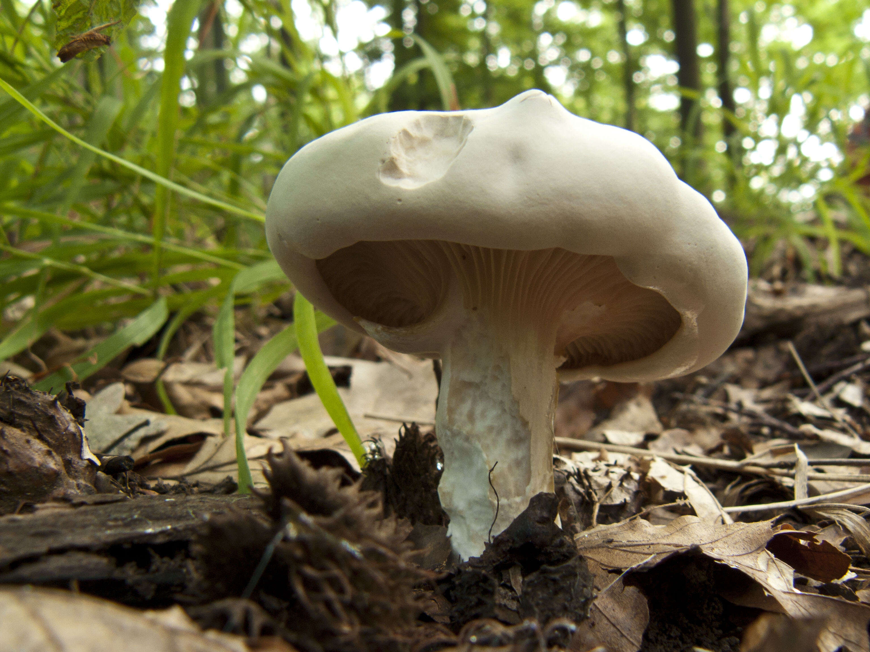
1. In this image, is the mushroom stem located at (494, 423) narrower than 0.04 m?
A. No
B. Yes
B. Yes
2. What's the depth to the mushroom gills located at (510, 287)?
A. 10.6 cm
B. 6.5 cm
A. 10.6 cm
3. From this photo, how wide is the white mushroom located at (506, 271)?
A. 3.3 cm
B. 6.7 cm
B. 6.7 cm
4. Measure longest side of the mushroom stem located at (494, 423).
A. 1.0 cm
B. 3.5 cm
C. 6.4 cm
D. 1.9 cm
B. 3.5 cm
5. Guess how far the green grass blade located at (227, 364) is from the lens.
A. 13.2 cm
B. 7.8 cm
A. 13.2 cm
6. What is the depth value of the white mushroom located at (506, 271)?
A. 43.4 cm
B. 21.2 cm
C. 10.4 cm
C. 10.4 cm
